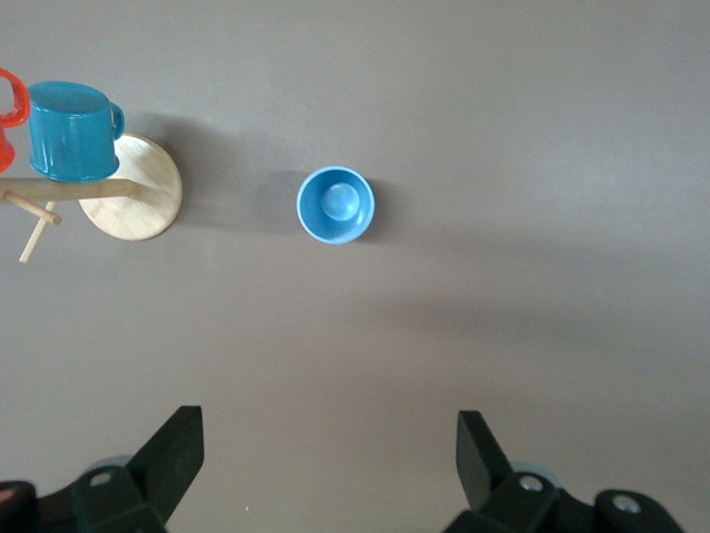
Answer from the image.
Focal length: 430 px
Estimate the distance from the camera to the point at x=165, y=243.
56cm
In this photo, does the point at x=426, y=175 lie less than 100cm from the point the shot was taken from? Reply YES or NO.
YES
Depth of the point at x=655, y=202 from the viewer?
54cm
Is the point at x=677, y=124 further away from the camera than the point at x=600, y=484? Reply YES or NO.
NO
